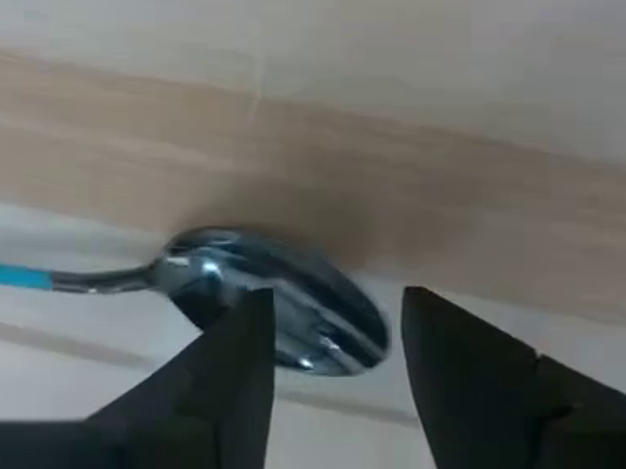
the spoon seen at <312, 308> observed depth (m):
0.110
further back: point <358, 46> or point <154, 259>:
point <154, 259>
point <53, 2> camera depth (m):
0.096
camera-to-point <119, 99> distance (m):
0.104
depth of point <130, 129> (m):
0.107
point <219, 155> distance from lens (m):
0.108
